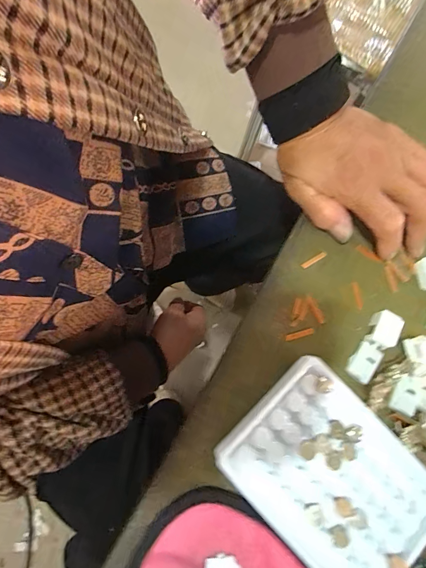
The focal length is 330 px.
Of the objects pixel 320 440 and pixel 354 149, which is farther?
pixel 354 149

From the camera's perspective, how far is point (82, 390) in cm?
30.5

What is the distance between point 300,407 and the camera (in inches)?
8.72

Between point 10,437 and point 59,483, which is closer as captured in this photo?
point 10,437

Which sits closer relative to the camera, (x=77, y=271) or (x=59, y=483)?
(x=77, y=271)

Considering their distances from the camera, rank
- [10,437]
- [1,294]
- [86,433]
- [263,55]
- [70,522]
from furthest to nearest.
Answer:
[70,522], [86,433], [10,437], [263,55], [1,294]

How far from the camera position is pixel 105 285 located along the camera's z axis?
24.8 cm

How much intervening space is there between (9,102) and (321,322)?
9.12 inches

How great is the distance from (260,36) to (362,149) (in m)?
0.106

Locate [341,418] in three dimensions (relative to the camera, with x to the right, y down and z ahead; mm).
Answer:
(86, 90, 220)

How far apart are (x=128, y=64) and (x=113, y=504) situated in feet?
1.605

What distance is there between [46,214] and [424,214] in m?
0.250

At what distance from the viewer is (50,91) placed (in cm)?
15.3

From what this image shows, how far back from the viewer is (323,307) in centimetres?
25.4

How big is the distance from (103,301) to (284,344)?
163 millimetres

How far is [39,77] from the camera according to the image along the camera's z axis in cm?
14.9

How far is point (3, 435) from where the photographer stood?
0.274 m

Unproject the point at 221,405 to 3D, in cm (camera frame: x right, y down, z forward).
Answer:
(0.6, 8.8, 23.9)

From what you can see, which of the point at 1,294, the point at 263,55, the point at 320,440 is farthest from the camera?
the point at 263,55

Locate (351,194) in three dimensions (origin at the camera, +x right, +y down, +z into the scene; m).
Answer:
(0.102, -0.066, 0.241)

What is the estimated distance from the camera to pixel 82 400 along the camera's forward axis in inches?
11.91

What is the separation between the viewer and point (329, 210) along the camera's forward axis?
25.2cm

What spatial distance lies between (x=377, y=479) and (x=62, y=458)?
0.282 metres
